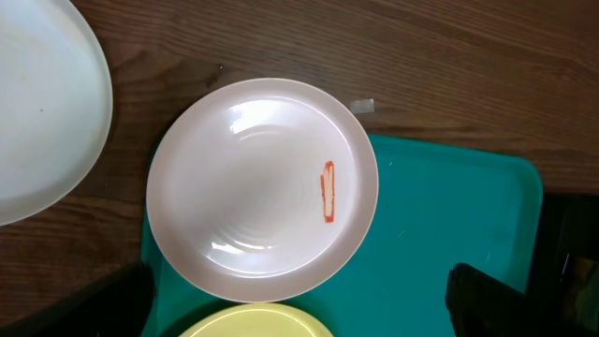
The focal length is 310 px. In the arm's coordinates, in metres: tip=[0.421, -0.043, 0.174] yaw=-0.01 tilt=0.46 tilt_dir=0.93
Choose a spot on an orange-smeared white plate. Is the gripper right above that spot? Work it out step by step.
Orange-smeared white plate: pixel (262, 178)
Going straight down, the gripper lands at: (243, 191)
Gap right in the picture ≈ 0.016 m
Gap up in the picture ≈ 0.011 m
Picture right, in the arm's axes = (cos(yaw), sin(yaw)) = (cos(-0.01), sin(-0.01)) = (1.000, -0.010)
Picture up, in the arm's axes = (-sin(yaw), cos(yaw)) = (0.010, 1.000)
Move = gap right × picture right + gap up × picture up = 0.016 × (1.000, -0.010) + 0.011 × (0.010, 1.000) = (0.016, 0.011) m
Target = tip + move = (0.421, -0.043) + (0.016, 0.011) = (0.437, -0.032) m
Length of the move = √(0.016² + 0.011²) = 0.019 m
Lined up (within 0.02 m)? 0.019 < 0.02, so yes
